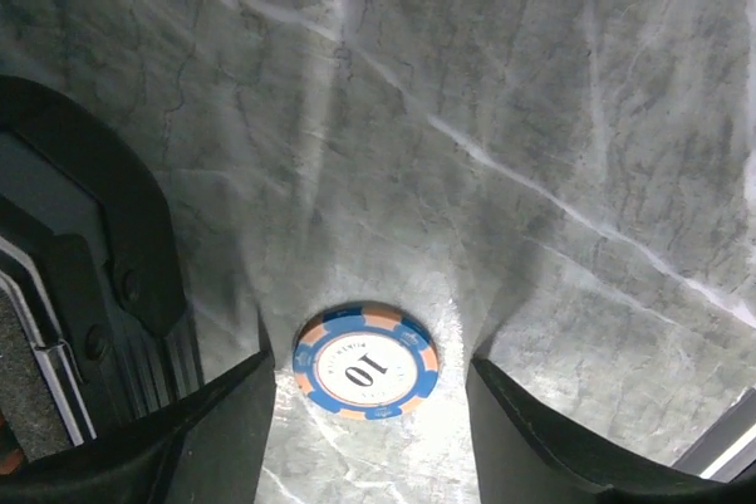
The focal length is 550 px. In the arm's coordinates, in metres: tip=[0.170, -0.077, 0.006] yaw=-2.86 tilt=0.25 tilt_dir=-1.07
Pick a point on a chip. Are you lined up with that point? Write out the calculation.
Chip: at (366, 357)
Where the gripper would land: (368, 365)
Error right in the image ≈ 0.000 m
Error up in the image ≈ 0.003 m
Image right, in the arm's axes = (cos(yaw), sin(yaw)) = (cos(-2.86), sin(-2.86)) = (-0.961, -0.278)
Image up, in the arm's axes = (-sin(yaw), cos(yaw)) = (0.278, -0.961)
Move = error right × image right + error up × image up = 0.000 × (-0.961, -0.278) + 0.003 × (0.278, -0.961) = (0.001, -0.003) m
New position = tip + move = (0.170, -0.077) + (0.001, -0.003) = (0.171, -0.080) m
Length of the move = √(0.001² + (-0.003)²) = 0.003 m
Lined up (within 0.02 m)? 0.003 < 0.02, so yes
